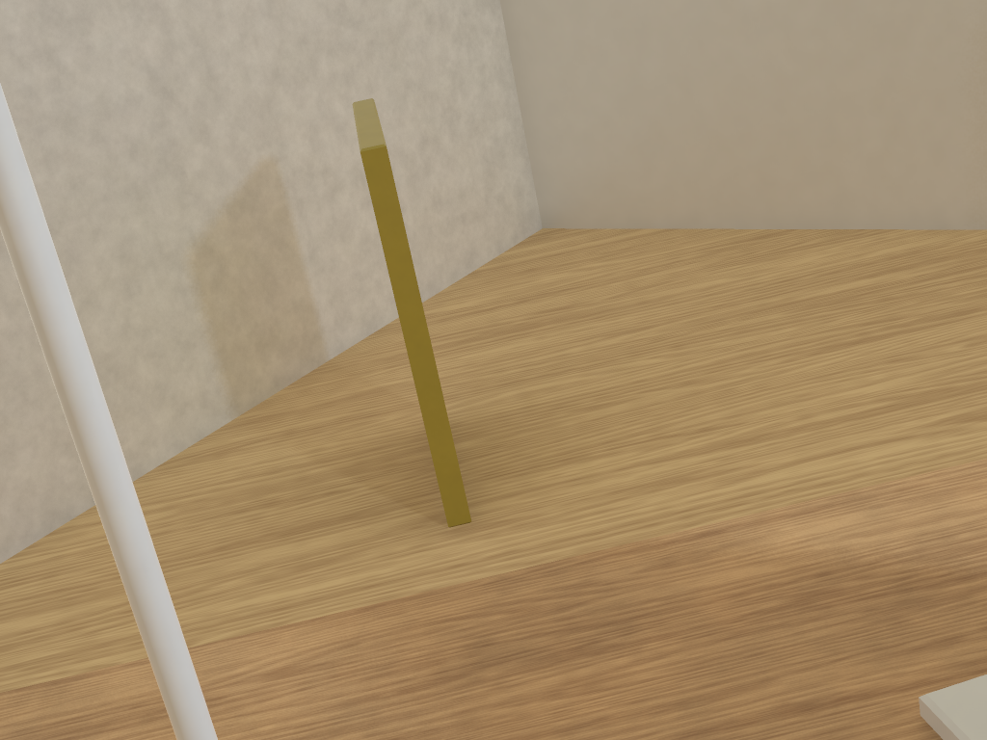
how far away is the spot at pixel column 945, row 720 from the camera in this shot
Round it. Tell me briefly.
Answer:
Around 18 inches.
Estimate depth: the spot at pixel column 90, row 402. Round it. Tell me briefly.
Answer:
Depth: 11 inches.
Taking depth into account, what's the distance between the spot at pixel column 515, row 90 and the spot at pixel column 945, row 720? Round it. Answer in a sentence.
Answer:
The distance is about 154 inches.
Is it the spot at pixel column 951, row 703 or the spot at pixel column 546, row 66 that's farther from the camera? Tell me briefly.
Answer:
Farther: the spot at pixel column 546, row 66
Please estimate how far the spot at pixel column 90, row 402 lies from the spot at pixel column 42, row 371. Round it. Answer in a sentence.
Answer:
I'd say 108 inches.
